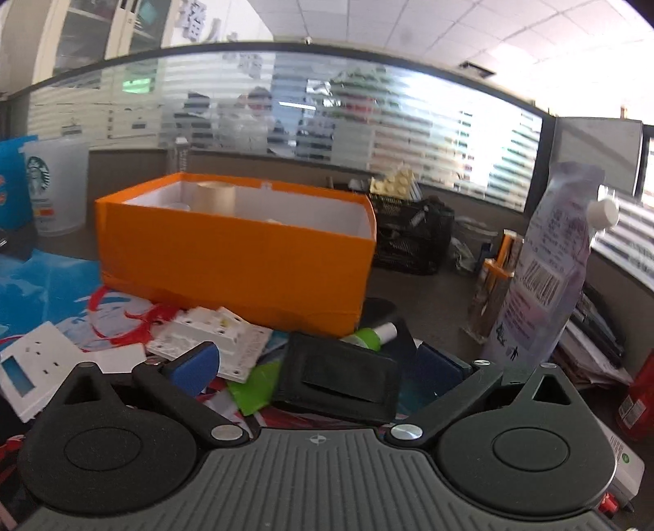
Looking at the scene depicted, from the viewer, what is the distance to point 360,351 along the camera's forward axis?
0.663 feet

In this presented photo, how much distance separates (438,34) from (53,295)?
428.2 centimetres

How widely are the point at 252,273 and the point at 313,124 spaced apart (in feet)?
1.134

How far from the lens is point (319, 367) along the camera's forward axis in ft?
0.617

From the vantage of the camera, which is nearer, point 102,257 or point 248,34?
point 102,257

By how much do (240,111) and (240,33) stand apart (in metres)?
3.301

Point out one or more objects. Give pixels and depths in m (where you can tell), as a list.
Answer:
- green tube [368, 337]: 0.255 m
- white socket block [212, 339]
- black wallet [339, 376]: 0.186 m
- white switch plate [36, 368]
- pouch [547, 262]: 0.190 m

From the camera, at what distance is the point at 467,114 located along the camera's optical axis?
1.451 ft

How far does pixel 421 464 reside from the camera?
0.046 meters

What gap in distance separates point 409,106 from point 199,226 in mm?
413

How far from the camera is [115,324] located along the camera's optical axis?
9.56 inches

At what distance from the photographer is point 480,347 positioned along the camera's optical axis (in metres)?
0.297

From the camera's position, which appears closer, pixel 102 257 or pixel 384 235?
pixel 102 257

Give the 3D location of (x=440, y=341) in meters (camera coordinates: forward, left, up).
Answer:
(0.303, -0.135, -0.076)

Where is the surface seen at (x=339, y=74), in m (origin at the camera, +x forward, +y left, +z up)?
(0.442, -0.042, 0.335)

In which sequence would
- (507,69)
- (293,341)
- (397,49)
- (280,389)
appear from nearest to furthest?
(280,389), (293,341), (507,69), (397,49)

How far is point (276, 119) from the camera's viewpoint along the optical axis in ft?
1.593

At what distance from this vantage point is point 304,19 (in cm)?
302.3
